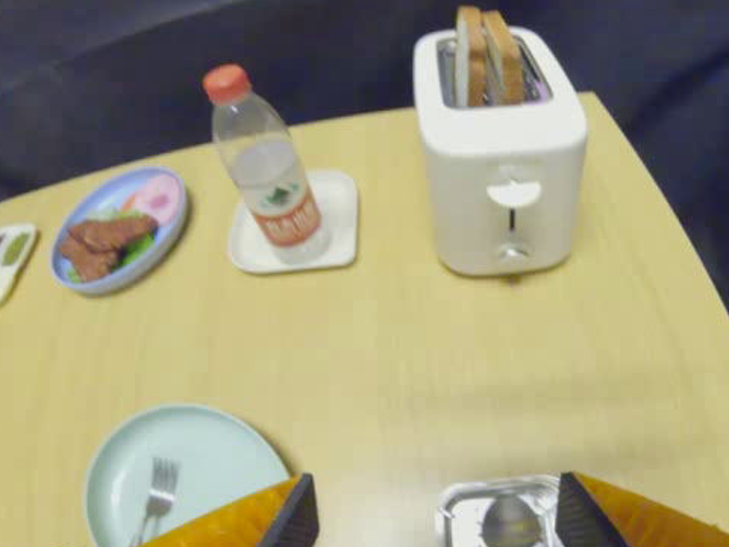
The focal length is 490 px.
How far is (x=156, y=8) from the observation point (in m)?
0.551

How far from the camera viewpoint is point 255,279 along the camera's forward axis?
0.478 m

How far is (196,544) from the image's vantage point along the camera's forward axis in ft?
0.311

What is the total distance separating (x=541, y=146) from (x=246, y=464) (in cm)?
34.3

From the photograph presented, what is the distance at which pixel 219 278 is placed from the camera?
0.488 meters

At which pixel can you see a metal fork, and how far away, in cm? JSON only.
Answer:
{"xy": [158, 500], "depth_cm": 33.7}

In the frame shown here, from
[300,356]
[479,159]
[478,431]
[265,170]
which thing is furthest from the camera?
[300,356]

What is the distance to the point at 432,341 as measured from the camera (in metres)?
0.396

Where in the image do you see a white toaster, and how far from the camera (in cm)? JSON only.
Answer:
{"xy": [500, 156], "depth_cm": 29.9}

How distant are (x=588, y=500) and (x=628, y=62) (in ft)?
2.447

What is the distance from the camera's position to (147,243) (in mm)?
524

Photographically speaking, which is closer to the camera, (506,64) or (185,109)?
(506,64)

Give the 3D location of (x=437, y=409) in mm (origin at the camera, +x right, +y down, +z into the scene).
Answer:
(53, 119, 356)

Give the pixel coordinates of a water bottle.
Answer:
[267, 165]

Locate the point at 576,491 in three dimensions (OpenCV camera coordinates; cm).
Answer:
(5.8, 7.3, 11.7)

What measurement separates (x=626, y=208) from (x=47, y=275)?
2.316 ft

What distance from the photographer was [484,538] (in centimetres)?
26.9

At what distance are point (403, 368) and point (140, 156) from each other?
0.650 metres

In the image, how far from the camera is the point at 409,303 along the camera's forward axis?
0.424 metres

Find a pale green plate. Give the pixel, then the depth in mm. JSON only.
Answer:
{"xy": [208, 455], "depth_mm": 359}

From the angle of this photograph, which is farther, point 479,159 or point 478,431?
point 478,431
